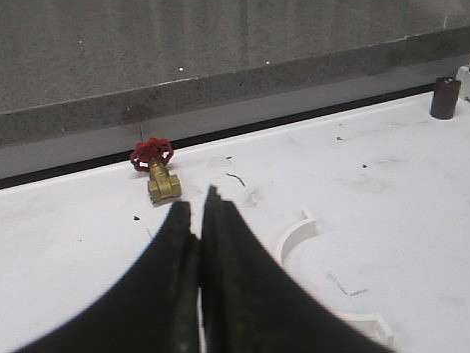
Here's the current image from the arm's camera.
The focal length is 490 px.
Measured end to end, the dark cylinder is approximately 57mm.
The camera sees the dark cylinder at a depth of 640mm.
